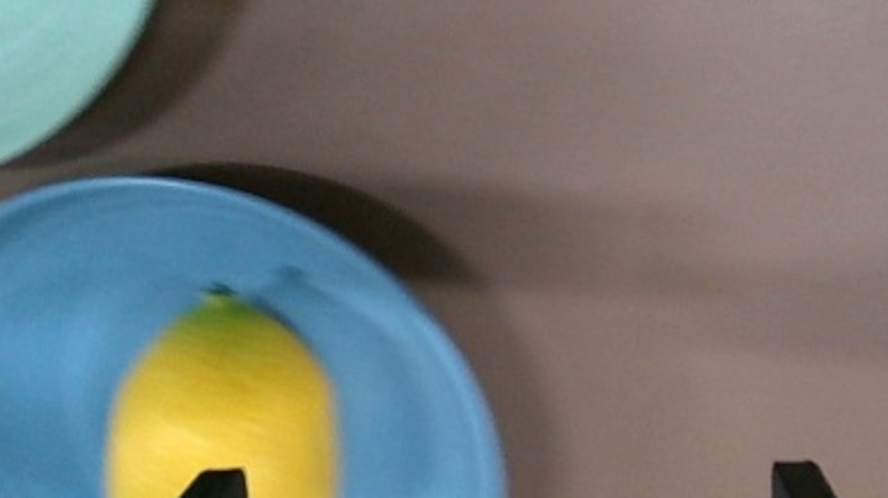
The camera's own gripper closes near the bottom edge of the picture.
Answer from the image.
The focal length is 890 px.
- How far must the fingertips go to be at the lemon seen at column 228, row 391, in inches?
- About 4.5 inches from the lemon seen at column 228, row 391.
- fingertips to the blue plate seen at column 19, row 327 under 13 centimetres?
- no
